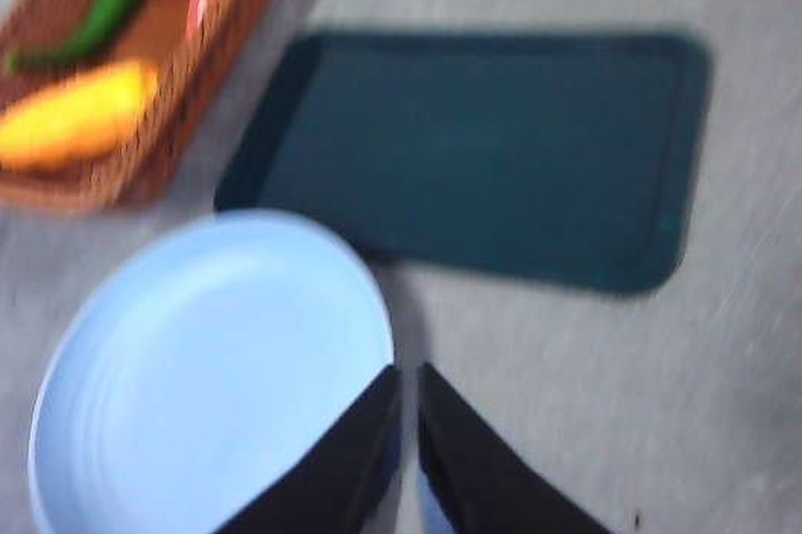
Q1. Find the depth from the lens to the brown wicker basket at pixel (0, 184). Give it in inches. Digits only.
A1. 15.8

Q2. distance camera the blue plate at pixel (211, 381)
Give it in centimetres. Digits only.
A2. 36.4

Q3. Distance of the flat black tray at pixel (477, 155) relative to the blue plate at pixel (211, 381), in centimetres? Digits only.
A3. 18.8

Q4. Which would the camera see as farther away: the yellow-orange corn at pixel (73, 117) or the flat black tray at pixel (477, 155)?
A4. yellow-orange corn

